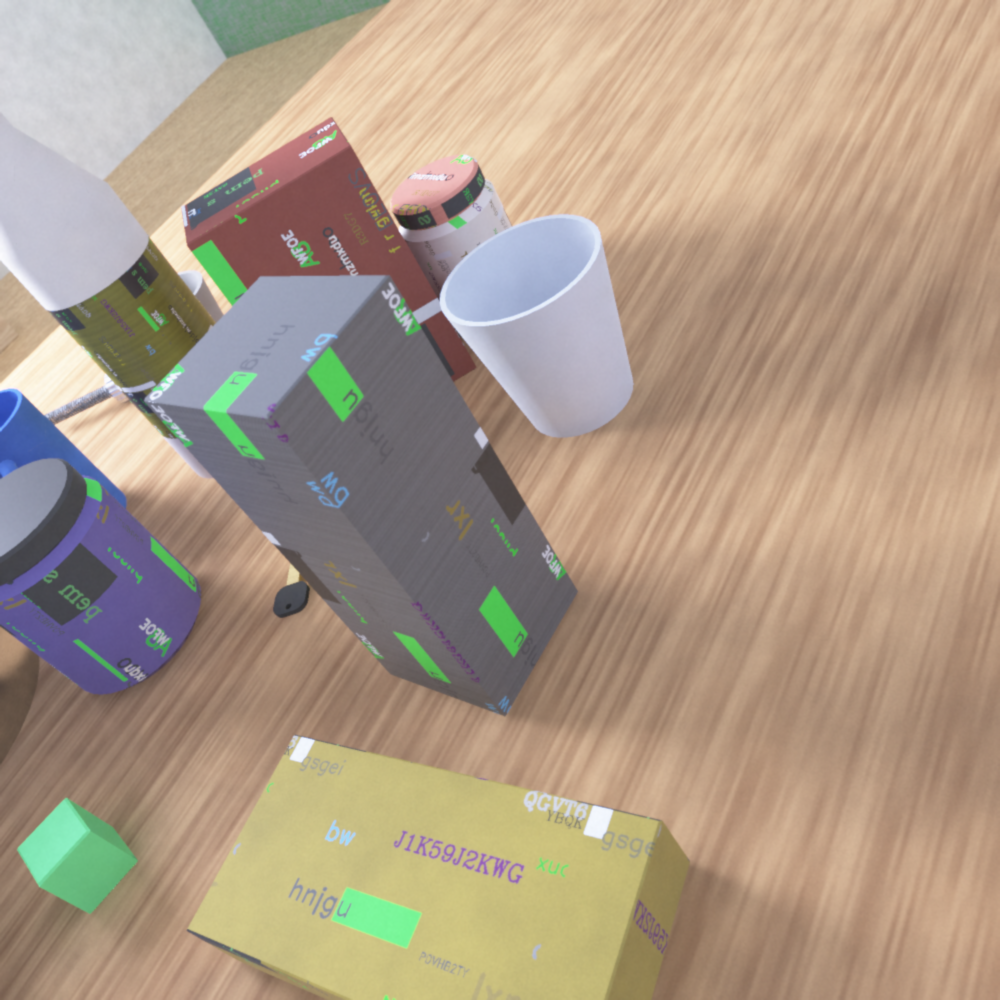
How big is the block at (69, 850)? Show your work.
True size ≈ 4.5 cm
Edges: (40, 824), (112, 889)
Size in pixels = √((112 − 40)² + (889 − 824)²) = 97 px
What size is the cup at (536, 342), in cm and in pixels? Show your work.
True size ≈ 11.6 cm
Edges: (511, 228), (557, 436)
Size in pixels = √((557 − 511)² + (436 − 228)²) = 213 px
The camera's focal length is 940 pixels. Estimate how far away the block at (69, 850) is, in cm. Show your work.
Distance from the camera = focal length × true size / size in pixels = 940 × 4.5 / 97 = 43.6 cm
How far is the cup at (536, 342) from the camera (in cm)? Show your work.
Distance from the camera = focal length × true size / size in pixels = 940 × 11.6 / 213 = 51.2 cm
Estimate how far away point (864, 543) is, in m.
0.400
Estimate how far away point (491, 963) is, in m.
0.308
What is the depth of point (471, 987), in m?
0.306
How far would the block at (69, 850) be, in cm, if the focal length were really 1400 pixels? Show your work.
Distance from the camera = focal length × true size / size in pixels = 1400 × 4.5 / 97 = 64.9 cm
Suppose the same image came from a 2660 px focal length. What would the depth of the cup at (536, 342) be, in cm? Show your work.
Distance from the camera = focal length × true size / size in pixels = 2660 × 11.6 / 213 = 144.9 cm
